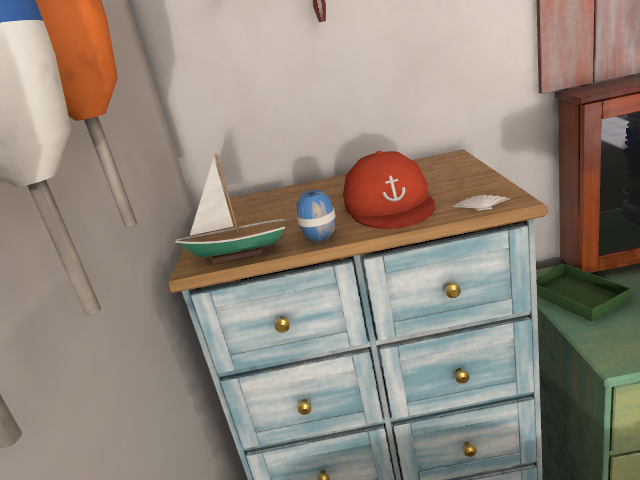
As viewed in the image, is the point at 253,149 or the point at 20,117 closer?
the point at 20,117

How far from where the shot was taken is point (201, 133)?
1.285 m

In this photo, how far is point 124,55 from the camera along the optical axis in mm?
1059

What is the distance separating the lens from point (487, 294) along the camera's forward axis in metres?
0.990

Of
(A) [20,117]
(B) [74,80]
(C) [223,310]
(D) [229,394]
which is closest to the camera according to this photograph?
(A) [20,117]

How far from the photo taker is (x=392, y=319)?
99.3cm

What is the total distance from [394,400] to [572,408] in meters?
0.524

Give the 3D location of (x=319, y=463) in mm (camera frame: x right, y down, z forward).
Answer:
(-1, 506, 1135)

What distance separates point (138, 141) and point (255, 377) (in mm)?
543

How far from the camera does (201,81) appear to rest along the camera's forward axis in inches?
48.69

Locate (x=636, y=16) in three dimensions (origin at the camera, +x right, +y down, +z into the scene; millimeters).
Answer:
(770, -543, 1219)

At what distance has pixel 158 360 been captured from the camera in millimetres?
904

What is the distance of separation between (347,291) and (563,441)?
866 millimetres

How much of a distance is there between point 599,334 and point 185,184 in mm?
1084

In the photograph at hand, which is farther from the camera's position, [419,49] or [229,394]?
[419,49]

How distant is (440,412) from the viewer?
1.111 m

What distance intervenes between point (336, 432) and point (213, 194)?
59.2 cm

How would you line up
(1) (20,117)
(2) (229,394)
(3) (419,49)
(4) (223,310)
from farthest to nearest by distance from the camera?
(3) (419,49) > (2) (229,394) > (4) (223,310) > (1) (20,117)

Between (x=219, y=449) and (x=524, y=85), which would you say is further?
(x=524, y=85)

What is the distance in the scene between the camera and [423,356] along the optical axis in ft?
3.406

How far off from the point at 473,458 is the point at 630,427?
35.0 centimetres

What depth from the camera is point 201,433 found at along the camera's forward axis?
1052 millimetres

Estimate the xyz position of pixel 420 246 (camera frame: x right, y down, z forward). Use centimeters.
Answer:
(18.9, 1.2, 94.4)
